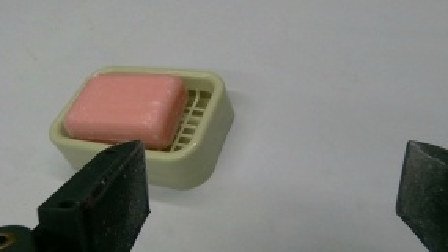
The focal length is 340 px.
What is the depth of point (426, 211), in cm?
8.7
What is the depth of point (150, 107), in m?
0.227
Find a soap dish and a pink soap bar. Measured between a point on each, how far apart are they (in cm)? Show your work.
Soap dish: pixel (179, 164), depth ≈ 21.7 cm
Pink soap bar: pixel (128, 106), depth ≈ 23.1 cm
Offset in the image plane ≈ 5.4 cm
Depth offset = 23.1 − 21.7 = 1.4 cm
Total distance = √(offset in the image plane² + depth offset²) = √(5.4² + 1.4²) = 5.6 cm
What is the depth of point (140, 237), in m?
0.220
